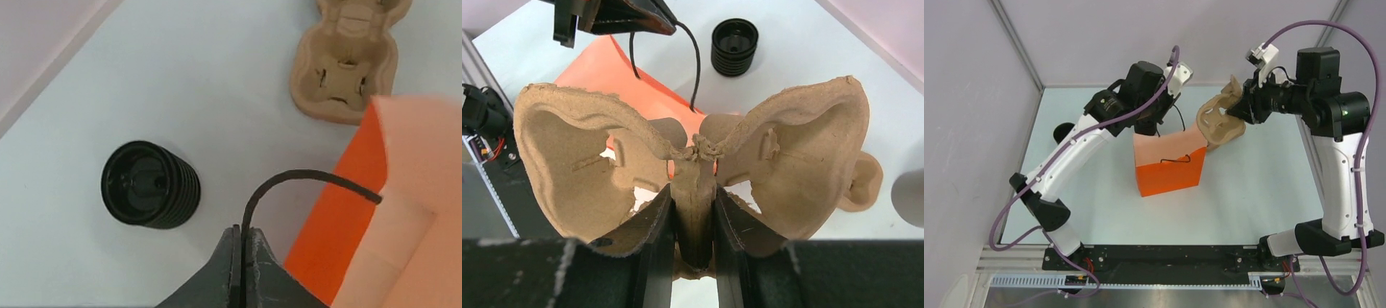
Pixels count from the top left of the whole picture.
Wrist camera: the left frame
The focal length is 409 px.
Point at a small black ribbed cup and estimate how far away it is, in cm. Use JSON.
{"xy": [151, 182], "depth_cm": 44.5}
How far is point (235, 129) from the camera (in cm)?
50.5
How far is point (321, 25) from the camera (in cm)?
43.3
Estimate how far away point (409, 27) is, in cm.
47.4
